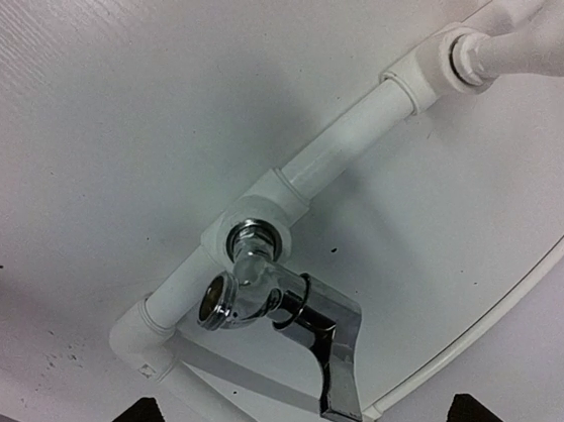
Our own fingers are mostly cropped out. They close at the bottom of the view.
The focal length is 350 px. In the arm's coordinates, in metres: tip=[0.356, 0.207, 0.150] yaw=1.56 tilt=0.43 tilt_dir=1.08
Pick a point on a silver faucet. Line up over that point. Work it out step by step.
Silver faucet: pixel (307, 310)
Spot straight below the gripper: (243, 260)
Offset right in the image ≈ 0.017 m
Offset up in the image ≈ -0.005 m
Image right, in the arm's axes = (cos(yaw), sin(yaw)) = (cos(1.56), sin(1.56)) = (0.011, 1.000)
Image up, in the arm's axes = (-sin(yaw), cos(yaw)) = (-1.000, 0.011)
Move = offset right * image right + offset up * image up = 0.017 * (0.011, 1.000) + (-0.005) * (-1.000, 0.011) = (0.005, 0.017) m
Target = tip + move = (0.356, 0.207) + (0.005, 0.017) = (0.361, 0.224) m
Distance to move = sqrt(0.005^2 + 0.017^2) = 0.018 m
Lined up to begin with (within 0.02 m)? 0.018 < 0.02, so yes
